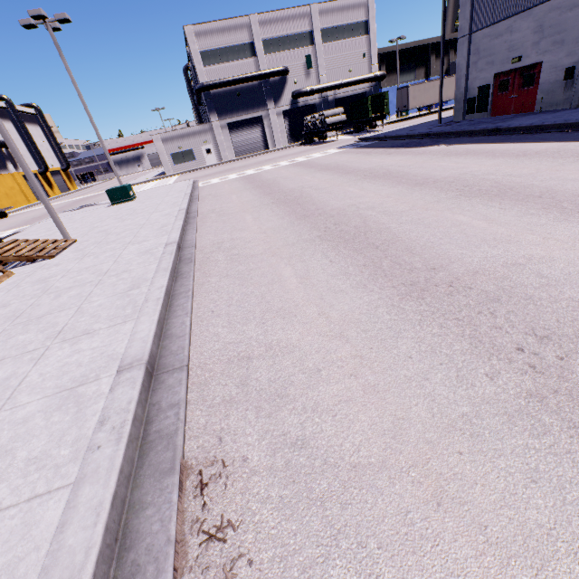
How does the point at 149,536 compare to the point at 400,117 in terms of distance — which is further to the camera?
the point at 400,117

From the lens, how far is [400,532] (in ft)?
5.82

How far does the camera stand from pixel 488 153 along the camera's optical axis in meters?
10.8

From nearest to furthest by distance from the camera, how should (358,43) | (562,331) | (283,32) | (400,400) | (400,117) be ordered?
(400,400)
(562,331)
(283,32)
(358,43)
(400,117)

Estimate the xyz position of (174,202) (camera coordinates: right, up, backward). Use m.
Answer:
(-5.83, 4.42, -14.64)

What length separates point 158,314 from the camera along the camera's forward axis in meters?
4.34

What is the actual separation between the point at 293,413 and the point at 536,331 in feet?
8.46

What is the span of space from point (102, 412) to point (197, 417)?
0.89m

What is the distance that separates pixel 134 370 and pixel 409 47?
220 feet

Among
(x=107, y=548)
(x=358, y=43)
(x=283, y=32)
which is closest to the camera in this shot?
(x=107, y=548)

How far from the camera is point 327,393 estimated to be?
2.78 m

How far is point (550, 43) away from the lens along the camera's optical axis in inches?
590

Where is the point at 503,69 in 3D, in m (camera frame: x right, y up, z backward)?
(12.93, 13.32, -17.50)

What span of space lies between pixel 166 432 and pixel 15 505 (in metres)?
1.08

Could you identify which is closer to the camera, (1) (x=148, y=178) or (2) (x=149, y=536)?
(2) (x=149, y=536)

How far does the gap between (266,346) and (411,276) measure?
2412mm

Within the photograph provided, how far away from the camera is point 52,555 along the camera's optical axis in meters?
1.79

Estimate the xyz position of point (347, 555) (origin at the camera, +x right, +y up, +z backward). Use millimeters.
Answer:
(349, -1592, -1729)

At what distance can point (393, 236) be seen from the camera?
18.9 feet

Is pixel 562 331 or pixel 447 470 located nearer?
pixel 447 470

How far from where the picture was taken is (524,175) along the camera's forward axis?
747 centimetres

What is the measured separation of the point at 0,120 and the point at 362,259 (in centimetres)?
1251

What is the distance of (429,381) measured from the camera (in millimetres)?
2674
